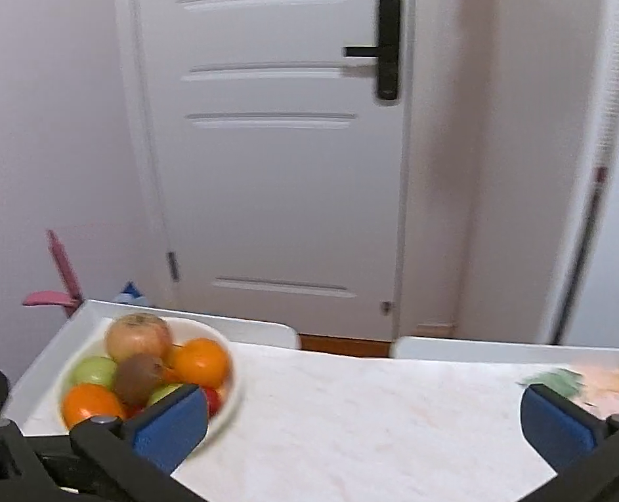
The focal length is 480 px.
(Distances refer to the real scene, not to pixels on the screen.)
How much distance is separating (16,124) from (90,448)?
1.101m

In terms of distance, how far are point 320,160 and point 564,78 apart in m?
0.897

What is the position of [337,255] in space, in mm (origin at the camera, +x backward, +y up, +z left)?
(-1491, -12, -86)

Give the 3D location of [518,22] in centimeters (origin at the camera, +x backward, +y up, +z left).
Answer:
(-70.6, 39.1, -34.1)

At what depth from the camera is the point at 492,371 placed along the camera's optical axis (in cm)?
48.0

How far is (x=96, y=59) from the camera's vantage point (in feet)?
3.873

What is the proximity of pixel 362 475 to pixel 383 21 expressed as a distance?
104.8cm

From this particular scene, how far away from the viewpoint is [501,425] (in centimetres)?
42.5

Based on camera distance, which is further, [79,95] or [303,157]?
[303,157]

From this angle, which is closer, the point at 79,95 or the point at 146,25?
the point at 79,95

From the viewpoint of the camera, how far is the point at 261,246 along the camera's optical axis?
1530 mm

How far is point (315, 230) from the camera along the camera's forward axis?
146.1 centimetres

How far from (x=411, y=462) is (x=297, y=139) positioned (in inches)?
41.56

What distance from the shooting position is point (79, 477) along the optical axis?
0.080 m

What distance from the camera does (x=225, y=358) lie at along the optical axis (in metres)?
0.475

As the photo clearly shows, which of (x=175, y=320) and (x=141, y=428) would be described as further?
(x=175, y=320)

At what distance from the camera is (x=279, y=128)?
1320mm

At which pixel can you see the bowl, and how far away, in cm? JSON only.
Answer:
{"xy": [232, 388], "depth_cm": 44.6}
